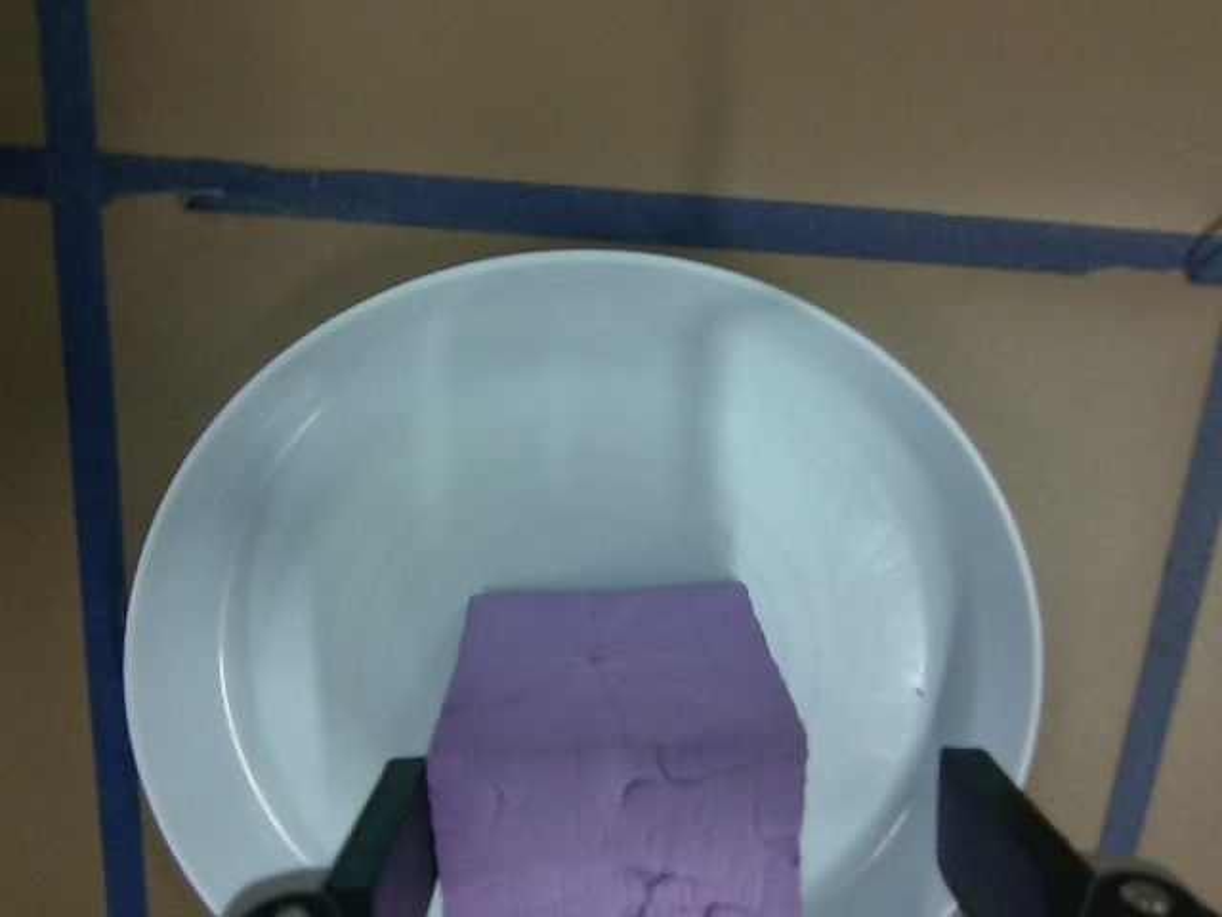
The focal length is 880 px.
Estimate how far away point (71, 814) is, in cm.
21.9
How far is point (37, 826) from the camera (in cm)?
21.9
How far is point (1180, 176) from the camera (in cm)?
18.7
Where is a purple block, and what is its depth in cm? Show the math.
Location: (617, 755)
Edge pixels: (430, 749), (804, 749)
Span in pixels = 804 - 430 = 374 px
True span: about 6.1 cm
Depth = focal length * true span / span in pixels = 880 * 6.1 / 374 = 14.4 cm
